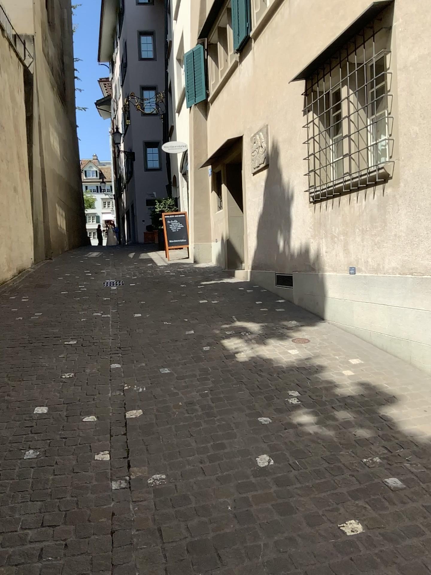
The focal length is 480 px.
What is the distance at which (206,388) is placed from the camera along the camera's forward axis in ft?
12.3

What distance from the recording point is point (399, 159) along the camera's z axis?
405cm

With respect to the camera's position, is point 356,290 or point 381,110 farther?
point 356,290

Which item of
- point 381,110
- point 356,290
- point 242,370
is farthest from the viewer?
point 356,290

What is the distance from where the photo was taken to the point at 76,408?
343 centimetres

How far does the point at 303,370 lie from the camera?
158 inches

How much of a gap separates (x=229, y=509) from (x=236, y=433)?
0.74 metres

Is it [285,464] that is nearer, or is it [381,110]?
[285,464]

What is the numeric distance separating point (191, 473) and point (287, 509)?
58 cm

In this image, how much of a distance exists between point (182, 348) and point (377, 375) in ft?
6.15

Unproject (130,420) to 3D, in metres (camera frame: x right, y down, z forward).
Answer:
(-0.59, 0.91, 3.26)

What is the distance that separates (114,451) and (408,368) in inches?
95.7

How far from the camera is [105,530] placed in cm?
220

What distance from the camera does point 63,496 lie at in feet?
7.97

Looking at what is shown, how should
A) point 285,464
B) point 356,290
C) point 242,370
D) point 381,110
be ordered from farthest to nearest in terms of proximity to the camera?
point 356,290 > point 381,110 > point 242,370 > point 285,464

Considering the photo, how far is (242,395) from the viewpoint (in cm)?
360

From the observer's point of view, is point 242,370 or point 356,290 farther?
point 356,290

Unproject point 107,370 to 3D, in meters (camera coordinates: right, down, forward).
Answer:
(-0.94, 0.74, 4.16)

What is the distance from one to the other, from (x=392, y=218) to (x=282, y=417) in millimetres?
2102

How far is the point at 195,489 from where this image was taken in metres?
2.47

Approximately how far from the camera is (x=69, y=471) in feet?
8.68

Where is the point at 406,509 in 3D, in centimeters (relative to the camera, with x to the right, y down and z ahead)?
(89, 105, 224)

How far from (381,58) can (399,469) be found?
12.0ft
